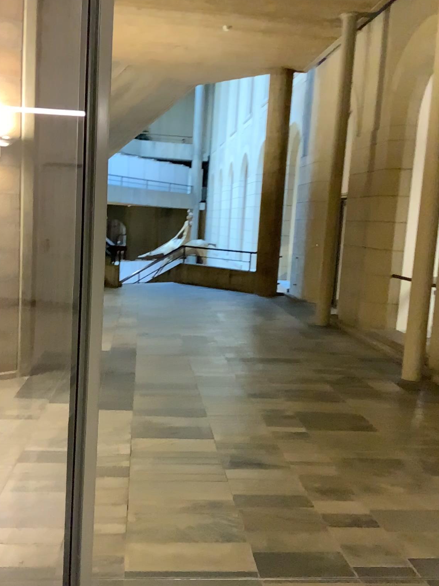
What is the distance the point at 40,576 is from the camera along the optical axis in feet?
8.38

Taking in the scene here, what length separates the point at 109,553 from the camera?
2.84 meters

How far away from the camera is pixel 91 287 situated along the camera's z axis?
1749mm

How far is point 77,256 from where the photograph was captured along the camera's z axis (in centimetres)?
176

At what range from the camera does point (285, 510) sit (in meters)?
3.38

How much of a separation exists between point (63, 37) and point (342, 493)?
2.93 metres

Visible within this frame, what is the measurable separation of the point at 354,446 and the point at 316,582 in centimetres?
180

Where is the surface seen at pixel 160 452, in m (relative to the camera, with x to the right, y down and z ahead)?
(-0.39, 1.07, 4.10)

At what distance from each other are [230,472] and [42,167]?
8.46 ft

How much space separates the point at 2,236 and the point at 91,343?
40cm

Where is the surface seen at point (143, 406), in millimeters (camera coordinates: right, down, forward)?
(-615, 922, 4980)

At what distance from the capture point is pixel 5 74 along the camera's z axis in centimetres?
150

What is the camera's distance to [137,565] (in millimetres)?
2741

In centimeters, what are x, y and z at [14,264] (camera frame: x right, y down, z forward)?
(-55, -7, 163)

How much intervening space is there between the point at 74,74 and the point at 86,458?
1139 millimetres

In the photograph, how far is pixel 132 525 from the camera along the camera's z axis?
311 cm

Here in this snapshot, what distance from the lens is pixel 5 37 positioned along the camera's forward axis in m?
1.49
